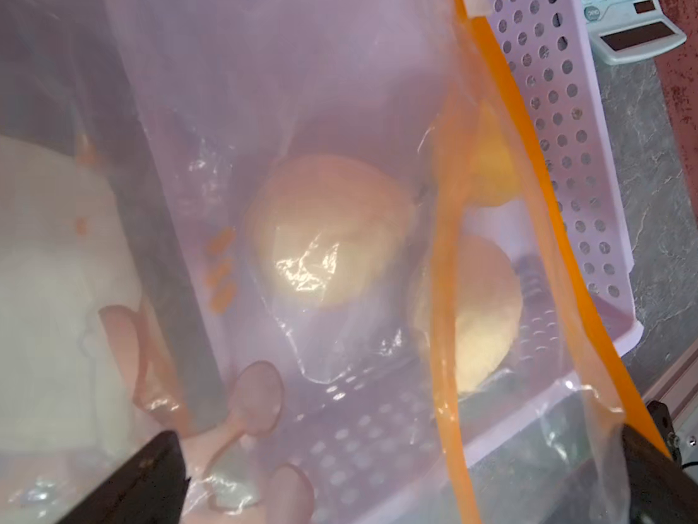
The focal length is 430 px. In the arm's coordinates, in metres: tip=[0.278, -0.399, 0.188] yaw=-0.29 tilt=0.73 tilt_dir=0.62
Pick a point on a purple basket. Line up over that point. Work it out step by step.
Purple basket: pixel (533, 28)
Spot straight below the gripper: (252, 326)
Error right in the picture ~ 0.182 m
Error up in the picture ~ 0.188 m
Picture right, in the arm's axes = (cos(yaw), sin(yaw)) = (cos(-0.29), sin(-0.29)) = (0.958, -0.286)
Picture up, in the arm's axes = (-sin(yaw), cos(yaw)) = (0.286, 0.958)
Move = error right * picture right + error up * picture up = 0.182 * (0.958, -0.286) + 0.188 * (0.286, 0.958) = (0.228, 0.128) m
Target = tip + move = (0.278, -0.399) + (0.228, 0.128) = (0.506, -0.271) m
Distance to move = sqrt(0.228**2 + 0.128**2) = 0.261 m
Already lined up (within 0.02 m)? 0.261 >= 0.02, so no
